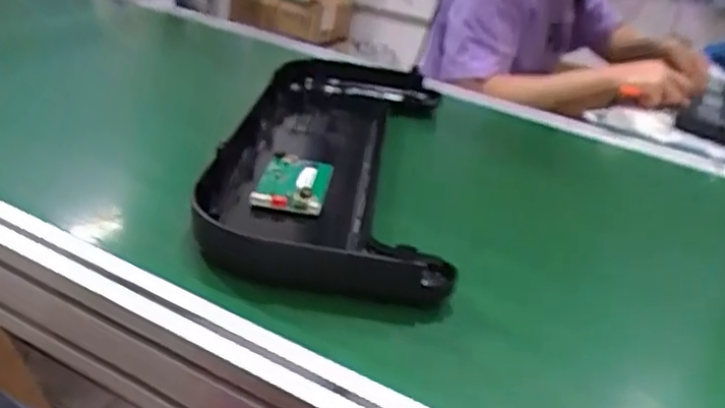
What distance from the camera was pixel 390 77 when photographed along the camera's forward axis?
911 millimetres

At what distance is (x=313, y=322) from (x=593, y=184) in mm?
661

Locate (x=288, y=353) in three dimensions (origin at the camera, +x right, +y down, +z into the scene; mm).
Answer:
(-48, 97, 442)

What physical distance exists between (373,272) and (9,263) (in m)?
0.27

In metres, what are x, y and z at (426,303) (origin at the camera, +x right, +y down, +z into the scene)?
(0.047, 0.073, 0.502)

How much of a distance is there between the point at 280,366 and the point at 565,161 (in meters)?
0.68

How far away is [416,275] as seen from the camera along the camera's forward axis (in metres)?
0.48

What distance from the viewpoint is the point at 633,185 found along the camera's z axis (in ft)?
3.17

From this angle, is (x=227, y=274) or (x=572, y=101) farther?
(x=572, y=101)

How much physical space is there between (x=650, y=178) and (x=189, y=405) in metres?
0.72

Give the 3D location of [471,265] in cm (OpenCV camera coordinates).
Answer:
(17.3, 9.7, 108.1)

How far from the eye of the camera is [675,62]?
44.82 inches

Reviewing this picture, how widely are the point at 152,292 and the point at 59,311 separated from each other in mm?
81

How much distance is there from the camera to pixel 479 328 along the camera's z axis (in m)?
0.52

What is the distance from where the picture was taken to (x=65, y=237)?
521 millimetres

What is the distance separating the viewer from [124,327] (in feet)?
1.54

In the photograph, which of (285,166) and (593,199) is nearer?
(285,166)

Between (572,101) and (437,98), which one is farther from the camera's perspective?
(572,101)

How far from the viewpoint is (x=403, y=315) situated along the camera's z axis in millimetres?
498

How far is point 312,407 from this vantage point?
0.40 m

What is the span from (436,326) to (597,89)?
24.58 inches

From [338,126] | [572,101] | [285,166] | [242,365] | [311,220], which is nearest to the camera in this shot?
[242,365]

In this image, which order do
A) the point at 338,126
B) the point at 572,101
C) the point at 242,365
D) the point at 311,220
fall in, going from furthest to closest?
1. the point at 572,101
2. the point at 338,126
3. the point at 311,220
4. the point at 242,365
